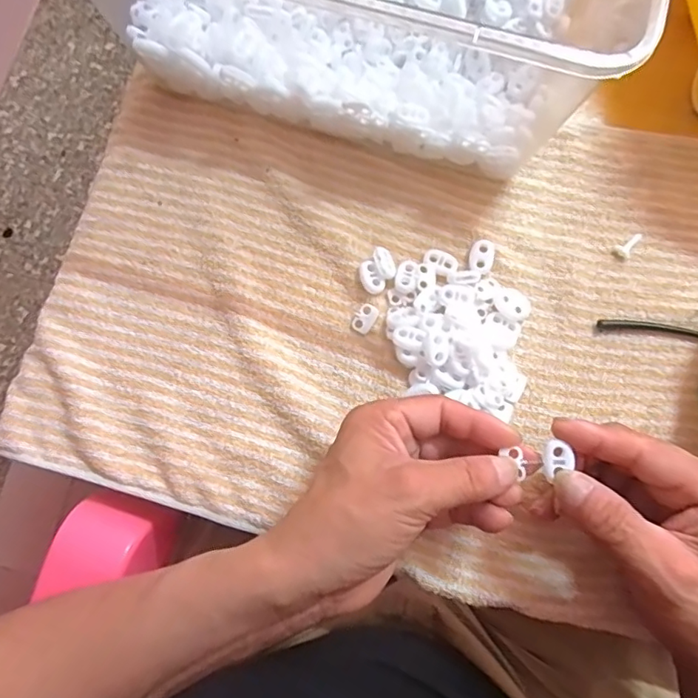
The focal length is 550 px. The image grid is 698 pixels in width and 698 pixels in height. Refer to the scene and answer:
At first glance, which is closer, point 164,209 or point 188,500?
point 188,500

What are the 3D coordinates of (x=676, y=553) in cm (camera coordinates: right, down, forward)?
(14.7, 9.1, 24.6)

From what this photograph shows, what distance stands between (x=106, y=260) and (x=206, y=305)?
0.249ft

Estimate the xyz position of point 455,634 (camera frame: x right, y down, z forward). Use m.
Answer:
(0.073, 0.196, 0.377)

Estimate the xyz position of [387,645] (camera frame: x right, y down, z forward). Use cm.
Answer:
(2.6, 20.2, 37.5)

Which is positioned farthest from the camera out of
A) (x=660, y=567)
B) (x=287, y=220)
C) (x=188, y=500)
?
(x=287, y=220)

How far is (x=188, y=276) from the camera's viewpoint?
1.185ft

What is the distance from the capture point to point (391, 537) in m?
0.25

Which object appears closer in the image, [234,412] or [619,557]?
[619,557]

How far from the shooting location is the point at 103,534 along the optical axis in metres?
0.33

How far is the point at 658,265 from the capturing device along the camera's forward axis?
1.182 ft

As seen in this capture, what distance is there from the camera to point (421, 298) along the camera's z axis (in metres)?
0.34

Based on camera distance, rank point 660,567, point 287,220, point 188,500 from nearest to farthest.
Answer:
1. point 660,567
2. point 188,500
3. point 287,220

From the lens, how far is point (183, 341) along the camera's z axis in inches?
13.86

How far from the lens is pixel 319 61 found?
0.36 metres

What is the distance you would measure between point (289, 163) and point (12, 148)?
0.82 meters

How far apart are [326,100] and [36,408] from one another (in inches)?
10.31

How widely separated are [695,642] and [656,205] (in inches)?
10.42

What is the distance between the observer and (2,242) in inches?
35.67

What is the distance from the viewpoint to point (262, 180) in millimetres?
373

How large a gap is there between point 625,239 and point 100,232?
1.144 feet

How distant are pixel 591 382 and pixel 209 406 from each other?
0.24 m

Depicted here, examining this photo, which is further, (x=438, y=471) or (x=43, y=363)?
(x=43, y=363)
